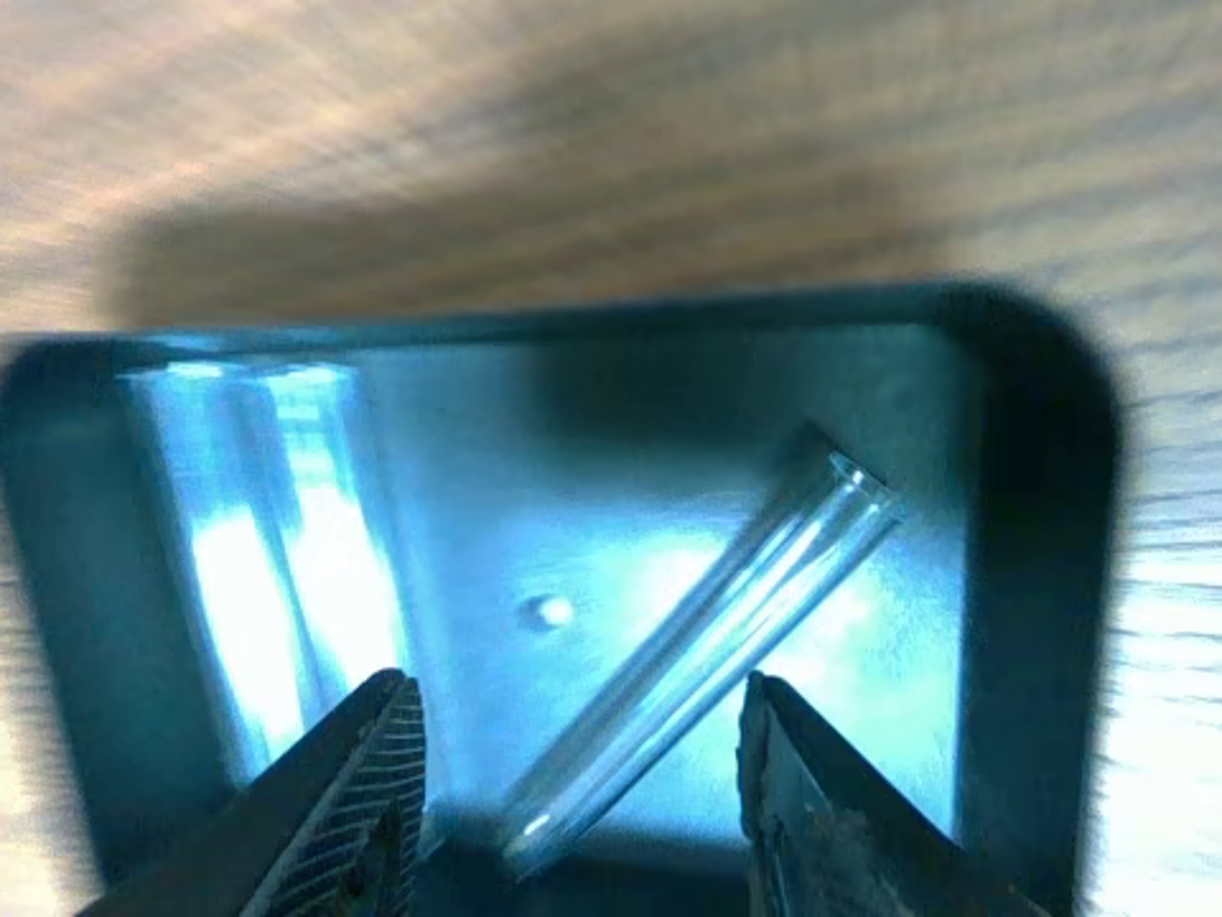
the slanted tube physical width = 0.019m.
